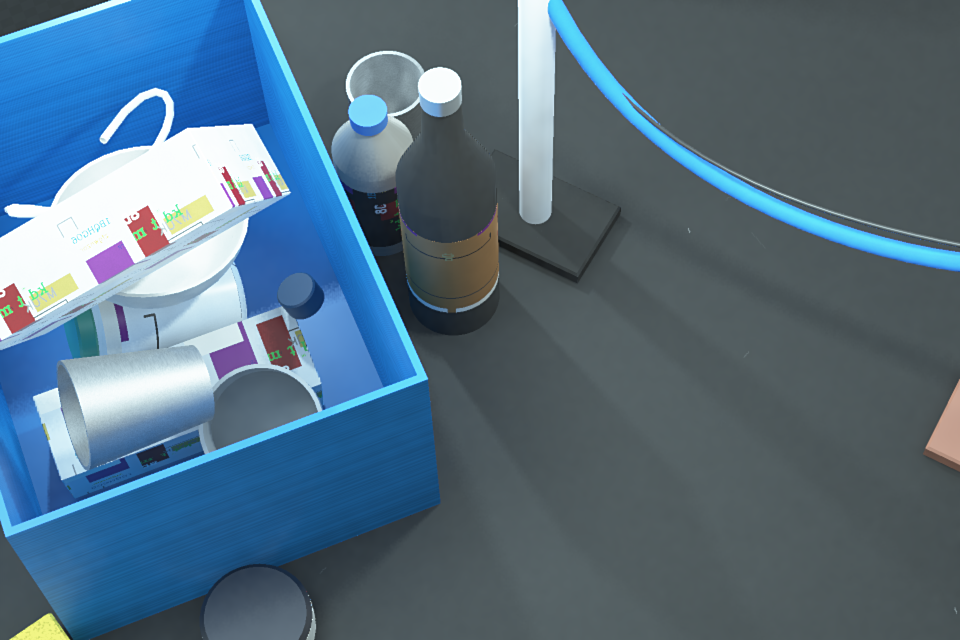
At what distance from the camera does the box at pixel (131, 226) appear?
Around 1.19m.
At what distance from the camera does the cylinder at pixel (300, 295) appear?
Around 1.44m.
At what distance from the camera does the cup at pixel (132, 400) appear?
Around 1.27m.
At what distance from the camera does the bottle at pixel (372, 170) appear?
Around 1.47m.
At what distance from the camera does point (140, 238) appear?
Around 1.19m.
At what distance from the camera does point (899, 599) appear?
Around 1.42m.
